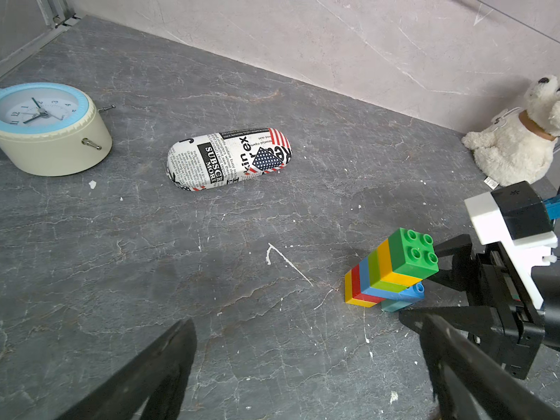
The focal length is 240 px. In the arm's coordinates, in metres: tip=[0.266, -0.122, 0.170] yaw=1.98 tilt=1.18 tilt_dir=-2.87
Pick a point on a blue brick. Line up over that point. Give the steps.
Blue brick: at (407, 293)
Going straight down, the gripper lands at: (253, 374)
Gap right in the image ≈ 0.139 m
Gap up in the image ≈ 0.063 m
Image right, in the arm's axes = (cos(yaw), sin(yaw)) = (cos(1.98), sin(1.98)) = (-0.398, 0.917)
Image up, in the arm's axes = (-sin(yaw), cos(yaw)) = (-0.917, -0.398)
Move = gap right × image right + gap up × image up = 0.139 × (-0.398, 0.917) + 0.063 × (-0.917, -0.398) = (-0.113, 0.102) m
Target = tip + move = (0.266, -0.122) + (-0.113, 0.102) = (0.153, -0.020) m
Length of the move = √((-0.113)² + 0.102²) = 0.152 m
Already lined up (within 0.02 m)? 0.152 ≥ 0.02, so no
